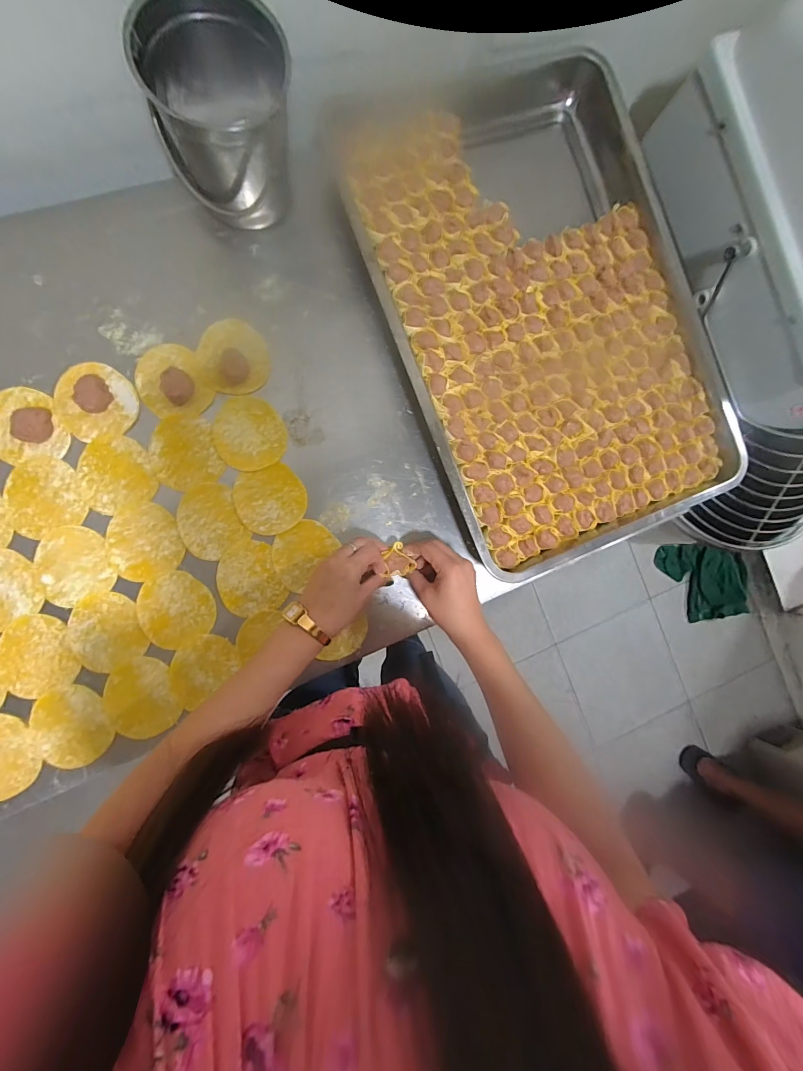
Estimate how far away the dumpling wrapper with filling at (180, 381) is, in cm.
44.8
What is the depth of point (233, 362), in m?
0.45
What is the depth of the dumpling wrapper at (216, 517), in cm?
45.7
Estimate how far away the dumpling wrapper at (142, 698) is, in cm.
44.0
